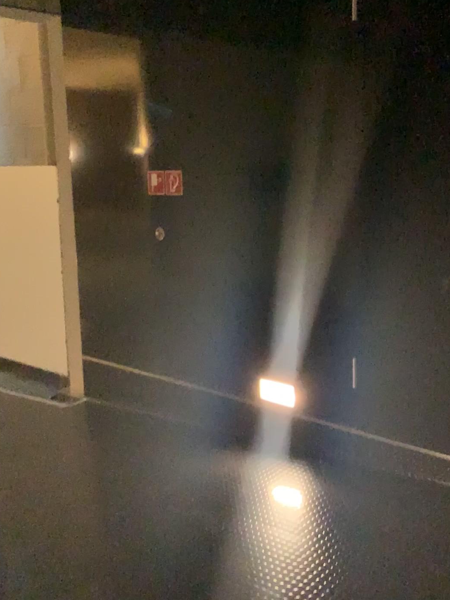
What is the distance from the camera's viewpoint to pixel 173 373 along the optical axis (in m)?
4.55

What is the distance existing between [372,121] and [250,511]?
6.39ft

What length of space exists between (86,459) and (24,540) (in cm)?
87

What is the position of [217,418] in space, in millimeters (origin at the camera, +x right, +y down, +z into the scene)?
(-43, 725, 4305)

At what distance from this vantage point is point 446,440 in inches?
133

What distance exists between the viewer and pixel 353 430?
3705mm

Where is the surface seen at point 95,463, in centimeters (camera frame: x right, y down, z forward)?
(-73, 92, 396)

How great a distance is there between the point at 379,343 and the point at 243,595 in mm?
1418

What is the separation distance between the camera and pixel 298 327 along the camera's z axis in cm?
382

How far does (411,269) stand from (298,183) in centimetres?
76

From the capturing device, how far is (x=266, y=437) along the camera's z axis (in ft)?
13.3

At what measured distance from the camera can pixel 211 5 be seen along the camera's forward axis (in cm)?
377

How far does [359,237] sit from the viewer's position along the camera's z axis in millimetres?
3452

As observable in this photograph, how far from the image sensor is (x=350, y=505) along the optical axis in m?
3.29

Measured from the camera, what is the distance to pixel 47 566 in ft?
9.63

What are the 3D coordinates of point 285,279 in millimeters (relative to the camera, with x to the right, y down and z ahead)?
(337, -114, 3812)

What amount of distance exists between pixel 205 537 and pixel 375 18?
2.50m
